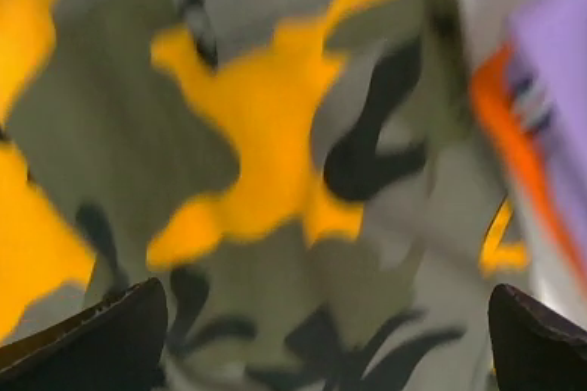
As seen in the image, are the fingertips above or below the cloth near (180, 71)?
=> In the image, the fingertips are below the cloth near (180, 71).
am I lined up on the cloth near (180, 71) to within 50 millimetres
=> No
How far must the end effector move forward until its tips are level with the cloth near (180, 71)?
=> Around 124 millimetres forward.
